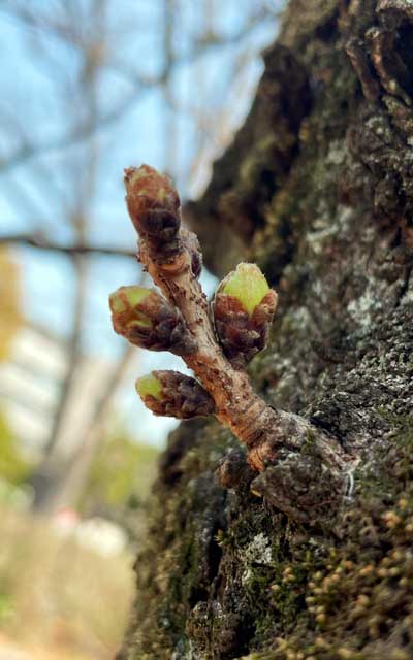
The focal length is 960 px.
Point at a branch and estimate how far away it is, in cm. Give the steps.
Location: (225, 354)
Endpoints: (126, 171), (315, 505)
Size in the image = sqrt((315 - 126)^2 + (505 - 171)^2) = 384 px
True size: about 3.2 cm
Distance = focal length * true size / size in the image = 960 * 3.2 / 384 = 8.0 cm
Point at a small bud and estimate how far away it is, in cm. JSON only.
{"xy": [244, 314], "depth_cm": 7.9}
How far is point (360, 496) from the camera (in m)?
0.076
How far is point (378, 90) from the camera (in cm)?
9.8
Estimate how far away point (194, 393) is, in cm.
8.0
